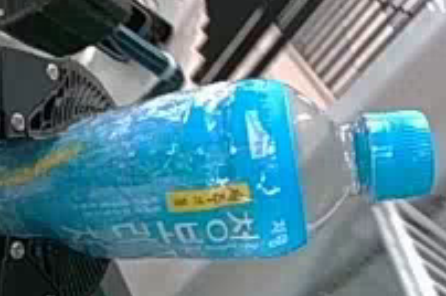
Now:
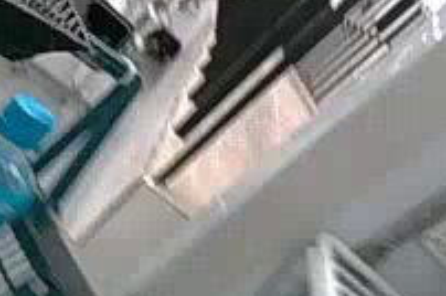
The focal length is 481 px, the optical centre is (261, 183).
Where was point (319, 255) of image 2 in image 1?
[385, 210]
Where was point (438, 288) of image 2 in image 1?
out of view
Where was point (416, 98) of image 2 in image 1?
out of view
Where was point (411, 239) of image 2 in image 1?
out of view
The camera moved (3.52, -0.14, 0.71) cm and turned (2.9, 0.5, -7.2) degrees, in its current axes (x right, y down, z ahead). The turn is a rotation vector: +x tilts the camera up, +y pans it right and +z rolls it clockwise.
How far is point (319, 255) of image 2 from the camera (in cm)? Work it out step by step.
Match in image 1: (385, 210)
Lens distortion: small
Corrected for the turn = (385, 210) rotated by (-2.9, -0.5, 7.2) degrees = (375, 250)
Shift in x = 375 - 319 = 56 px
Pixels from centre = 375 - 261 = 114 px
Depth = (focal length · move right - pixels from centre · move ahead) / shift = (481 · 3.52 - 114 · 0.71) / 56 = (1693.12 - 80.94) / 56 = 1612.18 / 56 = 28.8 cm
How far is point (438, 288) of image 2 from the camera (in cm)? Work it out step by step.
Match in image 1: out of view, so can't triangulate
Depth ≈ 34.8 cm
